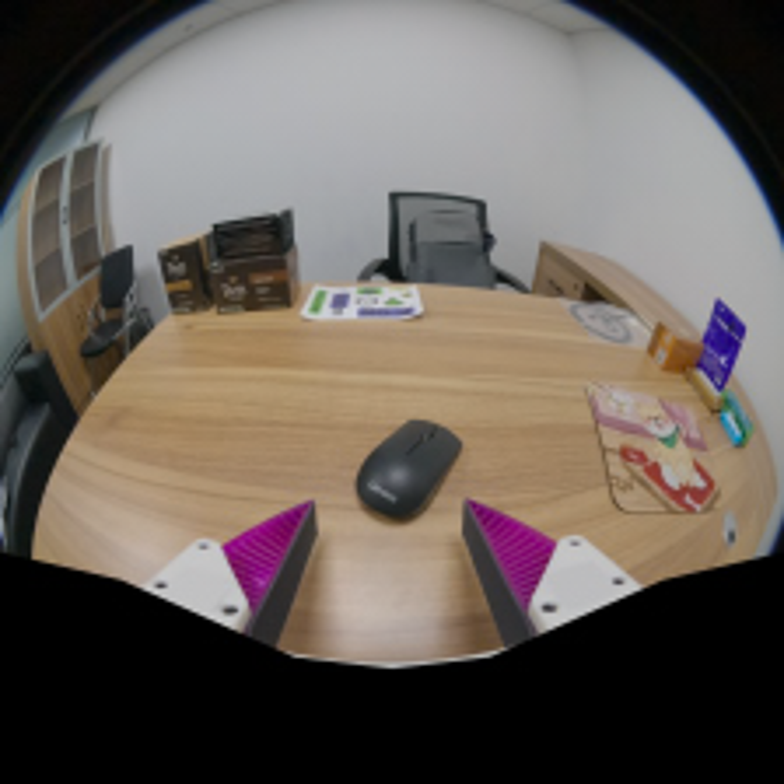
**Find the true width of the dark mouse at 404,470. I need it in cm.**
5.5 cm

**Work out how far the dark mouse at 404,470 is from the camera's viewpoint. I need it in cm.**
The dark mouse at 404,470 sits about 22.7 cm away.

